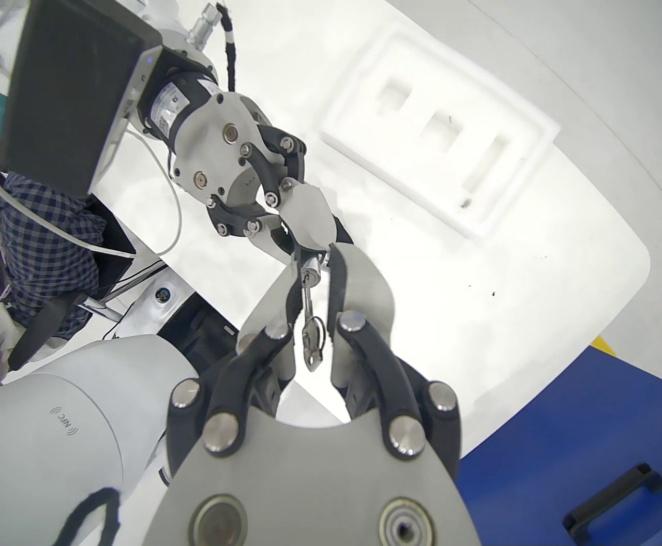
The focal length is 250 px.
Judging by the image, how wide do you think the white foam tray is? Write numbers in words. two hundred sixteen millimetres
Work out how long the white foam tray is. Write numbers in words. three hundred thirteen millimetres
